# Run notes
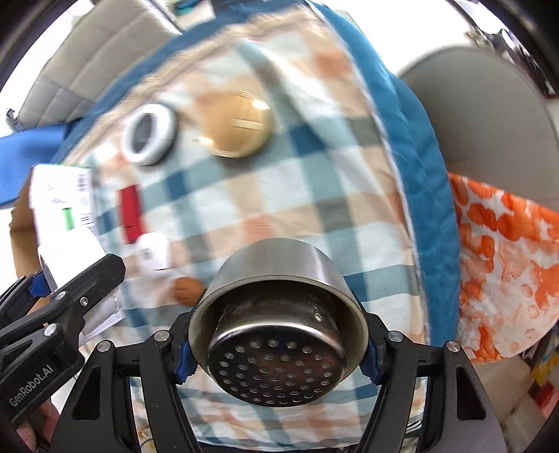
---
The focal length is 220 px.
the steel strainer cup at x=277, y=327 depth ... 6 cm
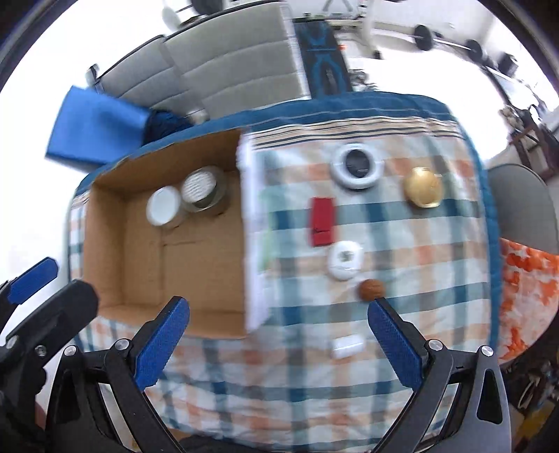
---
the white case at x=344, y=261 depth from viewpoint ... 28 cm
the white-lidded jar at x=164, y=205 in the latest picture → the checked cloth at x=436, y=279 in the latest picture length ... 45 cm
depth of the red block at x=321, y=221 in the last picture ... 30 cm
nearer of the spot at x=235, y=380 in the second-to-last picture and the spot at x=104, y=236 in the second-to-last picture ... the spot at x=235, y=380 in the second-to-last picture
